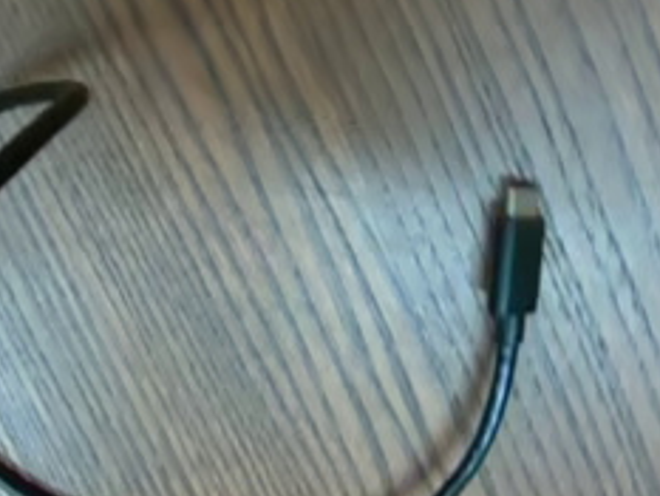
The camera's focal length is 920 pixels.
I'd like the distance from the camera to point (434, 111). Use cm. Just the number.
21.7
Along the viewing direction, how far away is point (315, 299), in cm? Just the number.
23.0
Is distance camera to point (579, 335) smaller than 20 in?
Yes.
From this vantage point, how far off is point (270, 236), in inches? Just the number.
8.9
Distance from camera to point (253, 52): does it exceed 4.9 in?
Yes.
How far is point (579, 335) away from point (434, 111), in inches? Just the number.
2.6
